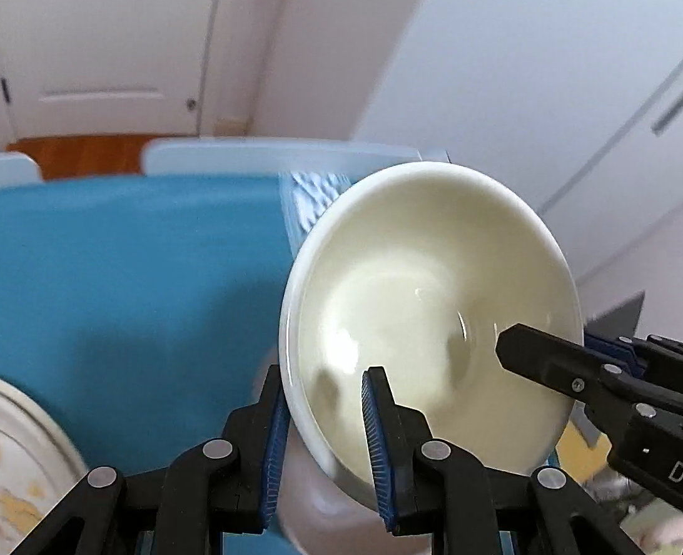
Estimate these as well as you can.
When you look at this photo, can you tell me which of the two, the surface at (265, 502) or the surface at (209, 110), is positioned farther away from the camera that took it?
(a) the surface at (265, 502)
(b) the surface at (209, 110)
(b) the surface at (209, 110)
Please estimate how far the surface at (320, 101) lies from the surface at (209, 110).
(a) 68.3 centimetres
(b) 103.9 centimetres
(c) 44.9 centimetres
(a) 68.3 centimetres
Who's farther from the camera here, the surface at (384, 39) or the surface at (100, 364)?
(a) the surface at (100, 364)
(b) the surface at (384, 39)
(b) the surface at (384, 39)
